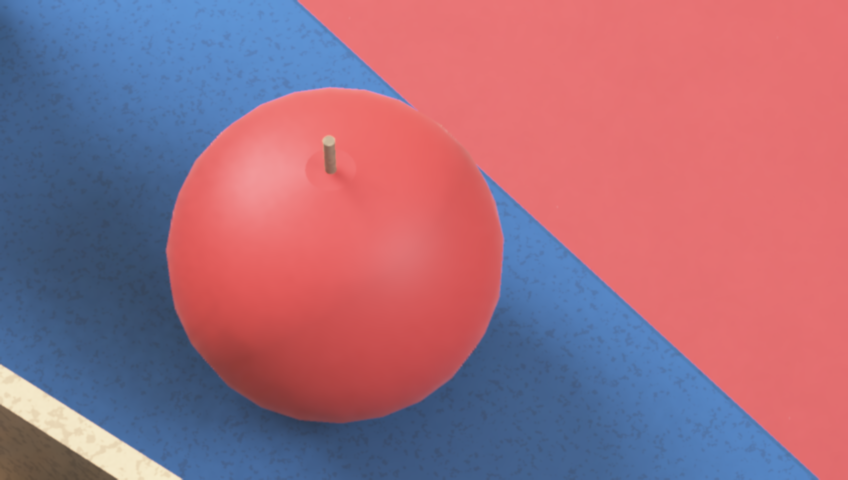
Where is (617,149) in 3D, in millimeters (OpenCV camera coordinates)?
(136, -64, 1614)

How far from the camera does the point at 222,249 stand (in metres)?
0.46

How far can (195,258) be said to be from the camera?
0.47m

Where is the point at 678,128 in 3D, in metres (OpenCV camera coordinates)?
(0.180, -0.079, 1.624)

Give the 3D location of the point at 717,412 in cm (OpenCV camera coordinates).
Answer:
(6.5, 3.8, 50.7)

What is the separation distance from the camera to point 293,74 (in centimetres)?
55.6

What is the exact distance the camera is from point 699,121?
5.338 feet

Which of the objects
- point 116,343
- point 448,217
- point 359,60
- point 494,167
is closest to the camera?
point 448,217

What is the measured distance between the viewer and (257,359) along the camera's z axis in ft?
1.52

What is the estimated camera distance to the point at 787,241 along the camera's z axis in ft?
5.16

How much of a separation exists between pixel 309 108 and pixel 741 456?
0.12m

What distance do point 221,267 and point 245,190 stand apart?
0.053 ft

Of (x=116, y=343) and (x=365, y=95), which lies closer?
(x=365, y=95)

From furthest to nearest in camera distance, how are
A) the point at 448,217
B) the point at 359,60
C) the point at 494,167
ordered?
1. the point at 494,167
2. the point at 359,60
3. the point at 448,217

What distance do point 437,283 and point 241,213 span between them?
4.2 cm

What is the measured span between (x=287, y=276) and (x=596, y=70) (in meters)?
1.21

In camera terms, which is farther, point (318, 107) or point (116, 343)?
point (116, 343)

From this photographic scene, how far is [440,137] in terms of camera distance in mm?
478

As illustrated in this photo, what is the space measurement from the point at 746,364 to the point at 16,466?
1.11 metres

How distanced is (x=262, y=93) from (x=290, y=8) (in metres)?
0.03

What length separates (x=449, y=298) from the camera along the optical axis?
46.5 cm

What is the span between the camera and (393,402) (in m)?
0.47
